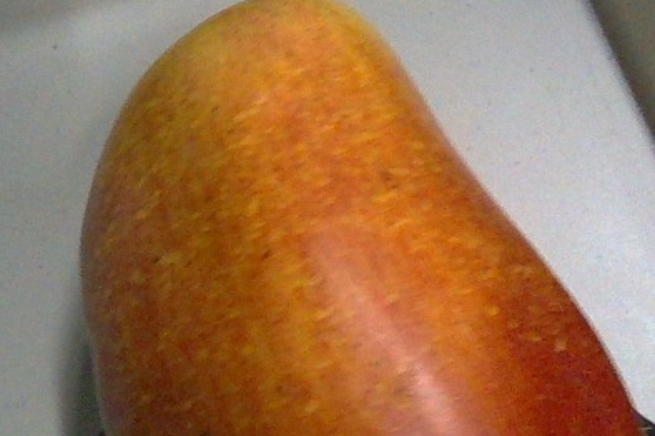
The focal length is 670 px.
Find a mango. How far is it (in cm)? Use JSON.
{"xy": [374, 433], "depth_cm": 6.2}
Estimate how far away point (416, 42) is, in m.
0.136
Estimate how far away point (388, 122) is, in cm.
7.7
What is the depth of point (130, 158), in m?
0.081
